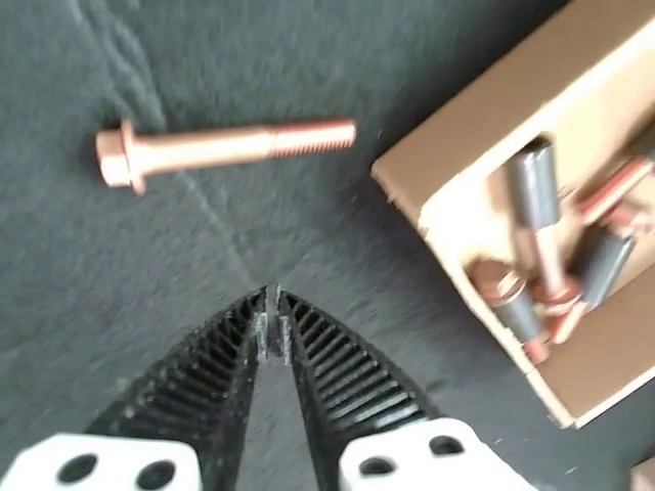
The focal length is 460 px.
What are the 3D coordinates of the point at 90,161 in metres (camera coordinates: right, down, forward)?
(-0.074, -0.025, 0.144)

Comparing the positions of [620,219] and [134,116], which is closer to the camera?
[134,116]

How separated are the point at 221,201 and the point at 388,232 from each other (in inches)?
2.49

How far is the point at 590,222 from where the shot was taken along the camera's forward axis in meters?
0.199

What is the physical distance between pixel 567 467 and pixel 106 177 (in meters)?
0.268

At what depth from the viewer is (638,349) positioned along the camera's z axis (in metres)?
0.213

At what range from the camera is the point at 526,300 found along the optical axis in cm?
19.7

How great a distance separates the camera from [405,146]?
161 millimetres

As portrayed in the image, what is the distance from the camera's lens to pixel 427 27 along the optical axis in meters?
0.154

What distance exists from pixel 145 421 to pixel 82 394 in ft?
0.347

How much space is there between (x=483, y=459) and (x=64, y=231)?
5.42 inches

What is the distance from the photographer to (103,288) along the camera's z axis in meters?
0.158

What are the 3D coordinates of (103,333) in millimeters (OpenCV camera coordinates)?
(-79, 32, 163)

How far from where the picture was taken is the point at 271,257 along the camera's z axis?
16.9 centimetres

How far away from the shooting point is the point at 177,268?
0.530ft
